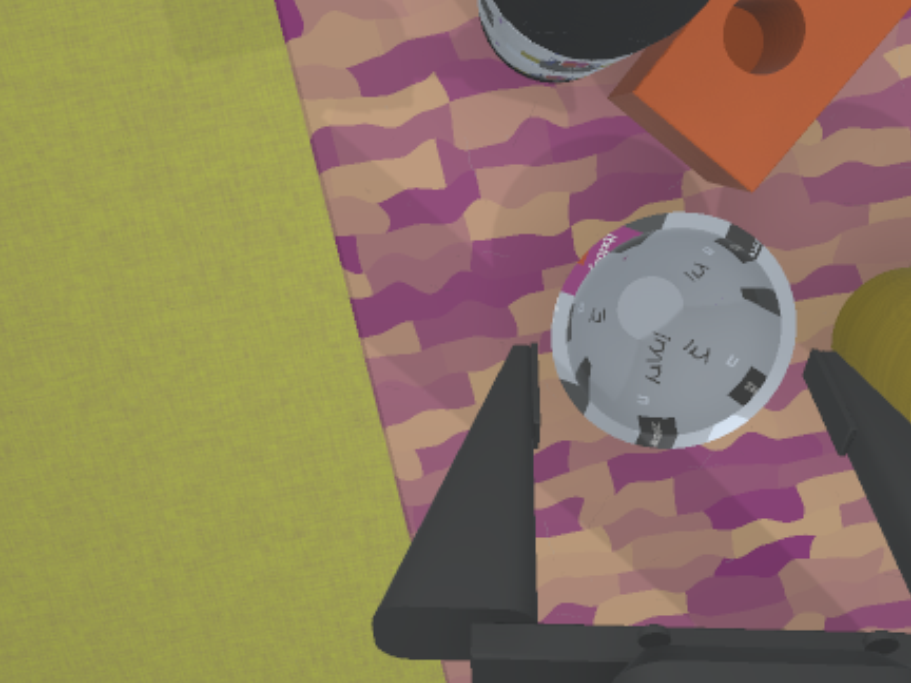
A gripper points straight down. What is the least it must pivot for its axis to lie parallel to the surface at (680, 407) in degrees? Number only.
28
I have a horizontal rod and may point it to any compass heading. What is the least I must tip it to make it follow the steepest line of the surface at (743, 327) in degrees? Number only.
57
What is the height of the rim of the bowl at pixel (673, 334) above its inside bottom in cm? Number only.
4
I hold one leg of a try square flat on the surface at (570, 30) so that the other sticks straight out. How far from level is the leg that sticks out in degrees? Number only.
24
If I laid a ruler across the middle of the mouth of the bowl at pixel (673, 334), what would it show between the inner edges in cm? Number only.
7
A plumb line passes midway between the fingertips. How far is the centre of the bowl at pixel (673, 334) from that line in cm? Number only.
2
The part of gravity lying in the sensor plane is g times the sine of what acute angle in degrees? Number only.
17
